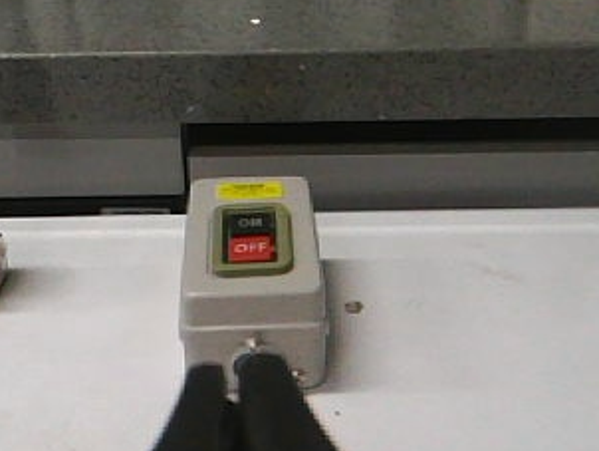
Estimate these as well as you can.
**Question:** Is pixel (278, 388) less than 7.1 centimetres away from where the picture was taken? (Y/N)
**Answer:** N

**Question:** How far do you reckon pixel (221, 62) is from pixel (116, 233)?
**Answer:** 10.8 centimetres or so.

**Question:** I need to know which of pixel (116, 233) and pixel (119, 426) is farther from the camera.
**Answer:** That's pixel (116, 233).

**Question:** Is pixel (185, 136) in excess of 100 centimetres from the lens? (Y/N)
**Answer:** N

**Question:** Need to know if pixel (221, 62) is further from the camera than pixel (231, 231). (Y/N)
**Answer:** Y

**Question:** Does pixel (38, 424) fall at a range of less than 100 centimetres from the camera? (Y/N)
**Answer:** Y

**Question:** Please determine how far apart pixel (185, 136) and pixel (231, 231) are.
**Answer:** They're about 12.4 centimetres apart.

